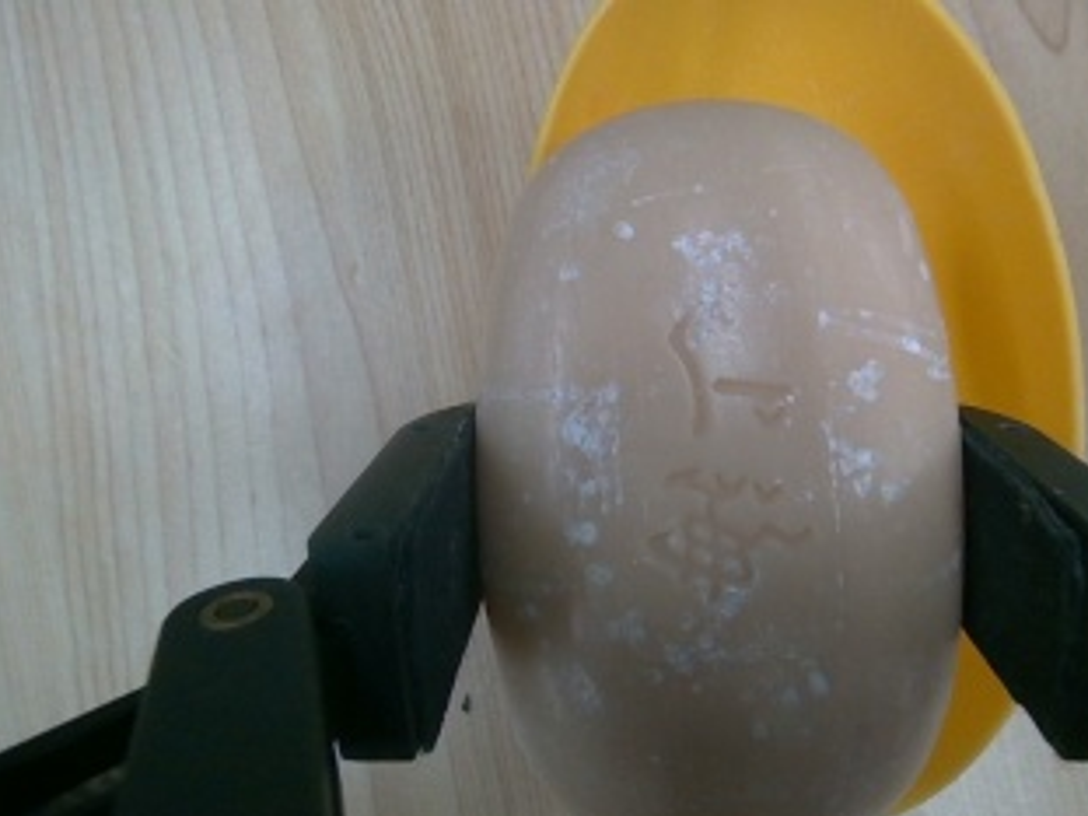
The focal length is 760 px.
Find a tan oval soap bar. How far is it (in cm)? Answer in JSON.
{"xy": [718, 429], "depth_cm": 7.4}
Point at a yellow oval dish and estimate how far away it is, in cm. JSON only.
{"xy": [865, 61], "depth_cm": 11.1}
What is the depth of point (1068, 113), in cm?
15.2
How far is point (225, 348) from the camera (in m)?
0.171
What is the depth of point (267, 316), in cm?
17.0
